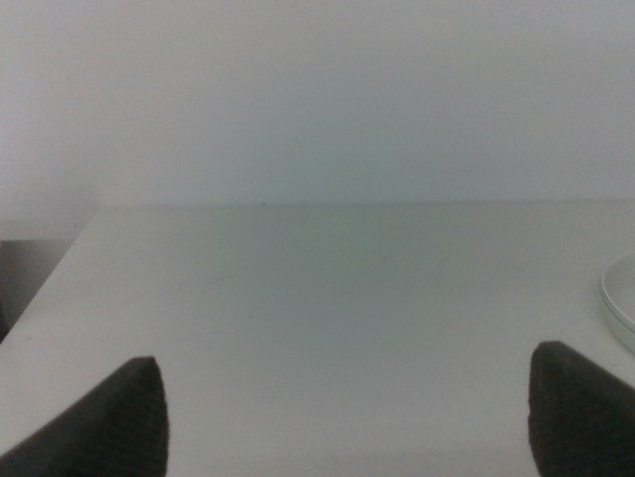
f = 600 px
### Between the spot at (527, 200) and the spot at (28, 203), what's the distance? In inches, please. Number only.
21.1

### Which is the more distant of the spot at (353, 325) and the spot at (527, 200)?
spot at (527, 200)

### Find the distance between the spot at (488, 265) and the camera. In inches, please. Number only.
20.3

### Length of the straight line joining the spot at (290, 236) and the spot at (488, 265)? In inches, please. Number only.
7.4

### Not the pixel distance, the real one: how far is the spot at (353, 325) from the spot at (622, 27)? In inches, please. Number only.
15.9

